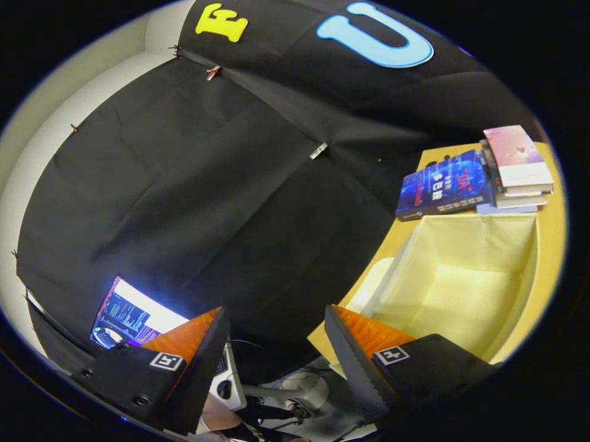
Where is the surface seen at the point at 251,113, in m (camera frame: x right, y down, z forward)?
(-0.195, -0.595, 0.819)

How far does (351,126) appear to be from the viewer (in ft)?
2.594

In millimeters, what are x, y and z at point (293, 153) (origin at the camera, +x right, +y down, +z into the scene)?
(-2, -359, 893)

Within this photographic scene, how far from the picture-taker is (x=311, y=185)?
3.006ft

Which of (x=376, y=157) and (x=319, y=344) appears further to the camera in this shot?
(x=376, y=157)

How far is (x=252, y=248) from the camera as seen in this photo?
823 mm

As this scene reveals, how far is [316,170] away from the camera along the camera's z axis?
0.926 meters

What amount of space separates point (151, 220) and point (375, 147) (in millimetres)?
1038

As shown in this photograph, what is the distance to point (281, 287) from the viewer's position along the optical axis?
2.831 ft

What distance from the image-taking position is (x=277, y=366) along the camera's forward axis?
84.9 centimetres

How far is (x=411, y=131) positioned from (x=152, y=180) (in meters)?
1.088

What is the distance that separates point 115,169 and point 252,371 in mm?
1384

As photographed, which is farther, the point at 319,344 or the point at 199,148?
the point at 199,148

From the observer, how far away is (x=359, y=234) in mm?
994

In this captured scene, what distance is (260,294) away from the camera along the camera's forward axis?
83.2cm

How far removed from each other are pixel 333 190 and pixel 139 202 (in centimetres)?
88.1

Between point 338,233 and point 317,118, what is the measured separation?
0.637 metres

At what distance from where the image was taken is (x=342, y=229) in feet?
3.163

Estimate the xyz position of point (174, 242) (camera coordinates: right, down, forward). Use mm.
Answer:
(-484, 95, 705)

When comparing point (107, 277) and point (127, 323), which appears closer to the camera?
point (127, 323)

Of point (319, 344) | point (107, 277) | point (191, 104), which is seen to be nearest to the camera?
point (319, 344)

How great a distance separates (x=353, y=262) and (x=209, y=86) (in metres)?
1.283

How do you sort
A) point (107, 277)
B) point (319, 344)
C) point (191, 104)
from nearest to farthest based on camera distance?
point (319, 344)
point (107, 277)
point (191, 104)
